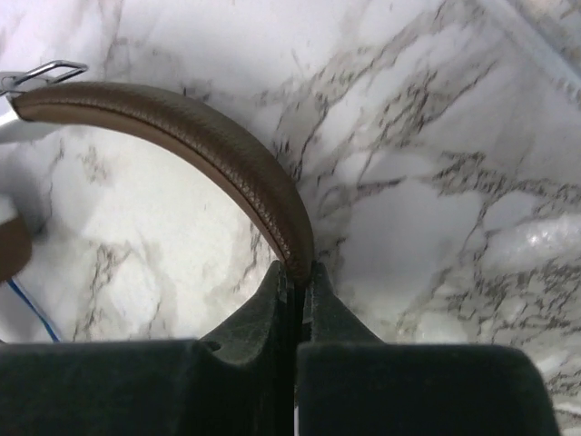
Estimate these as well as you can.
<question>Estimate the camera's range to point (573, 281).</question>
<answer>Approximately 0.121 metres</answer>
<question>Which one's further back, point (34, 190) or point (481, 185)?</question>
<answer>Point (34, 190)</answer>
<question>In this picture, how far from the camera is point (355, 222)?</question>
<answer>Approximately 0.141 metres</answer>
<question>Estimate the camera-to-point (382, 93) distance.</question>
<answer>Approximately 0.125 metres</answer>
